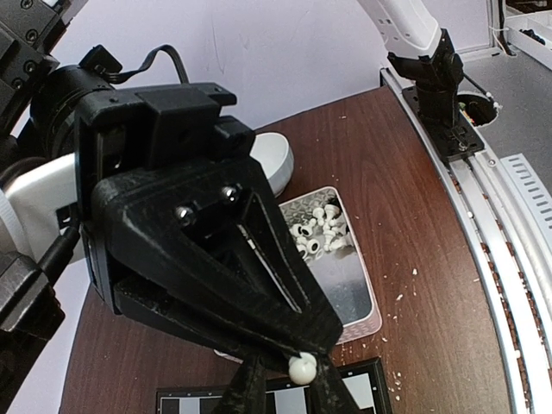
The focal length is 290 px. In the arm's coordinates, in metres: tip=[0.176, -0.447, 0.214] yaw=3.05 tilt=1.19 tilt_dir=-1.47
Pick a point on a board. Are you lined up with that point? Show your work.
Board: at (366, 379)
Going straight down, the gripper lands at: (287, 366)
Offset right in the picture: about -0.003 m
Offset up in the picture: about 0.019 m, ignoring height (the point only appears below the landing spot because of the viewpoint)
Picture right, in the arm's axes = (cos(yaw), sin(yaw)) = (cos(3.05), sin(3.05)) = (-0.996, 0.091)
Picture up, in the arm's axes = (-sin(yaw), cos(yaw)) = (-0.091, -0.996)
Move = offset right * picture right + offset up * picture up = -0.003 * (-0.996, 0.091) + 0.019 * (-0.091, -0.996) = (0.001, -0.019) m
New position = tip + move = (0.176, -0.447) + (0.001, -0.019) = (0.177, -0.466) m
Length of the move = sqrt(0.001^2 + (-0.019)^2) = 0.019 m
Lined up (within 0.02 m)? 0.019 < 0.02, so yes
